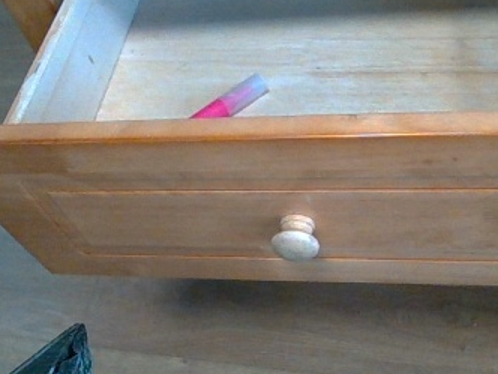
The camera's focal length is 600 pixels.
(1) Someone sees this photo directly on a screen. Which half, left or right, should they look at to find the part of the drawer at (x=458, y=126)?
A: right
B: left
Solution: A
(2) If you covered the half of the photo that doesn't show the part of the drawer at (x=458, y=126), which half would stay visible, left or right?
A: right
B: left
Solution: A
